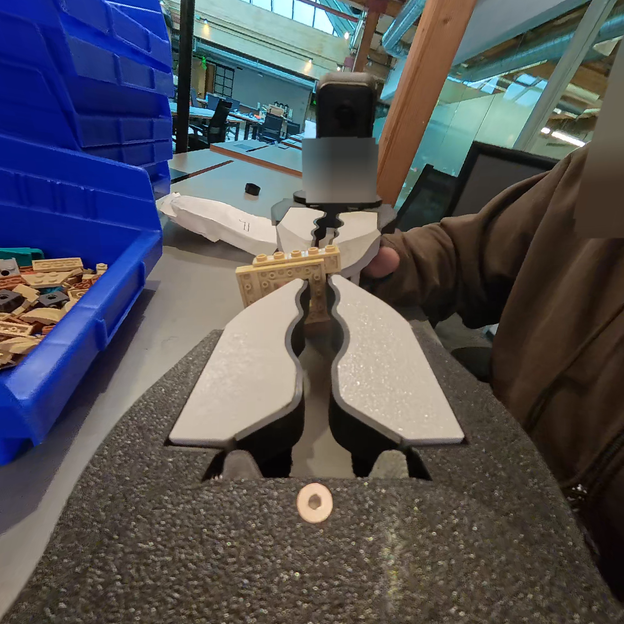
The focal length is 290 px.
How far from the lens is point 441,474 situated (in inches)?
2.29

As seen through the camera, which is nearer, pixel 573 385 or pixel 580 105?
pixel 573 385

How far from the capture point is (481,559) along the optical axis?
0.044 meters

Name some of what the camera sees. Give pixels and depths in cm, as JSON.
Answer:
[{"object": "grey table", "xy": [202, 316], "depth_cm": 27.3}]

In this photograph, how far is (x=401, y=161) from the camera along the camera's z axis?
1506 mm

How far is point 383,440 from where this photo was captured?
6.5 cm

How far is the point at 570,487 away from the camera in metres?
0.255

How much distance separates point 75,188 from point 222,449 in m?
0.287

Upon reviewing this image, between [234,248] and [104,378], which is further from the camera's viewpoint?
[234,248]

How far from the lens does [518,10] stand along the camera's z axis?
280.7 cm

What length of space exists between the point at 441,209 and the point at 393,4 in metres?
5.123

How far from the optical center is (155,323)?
0.813 ft

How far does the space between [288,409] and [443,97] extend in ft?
18.158

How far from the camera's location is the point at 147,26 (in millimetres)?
351

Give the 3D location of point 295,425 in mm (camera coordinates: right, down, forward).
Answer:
(-4, 28, 75)

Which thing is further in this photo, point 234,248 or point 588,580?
point 234,248

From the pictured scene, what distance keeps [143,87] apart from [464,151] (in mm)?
4183

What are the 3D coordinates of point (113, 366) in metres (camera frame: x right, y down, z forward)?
(-0.134, 0.036, 0.204)
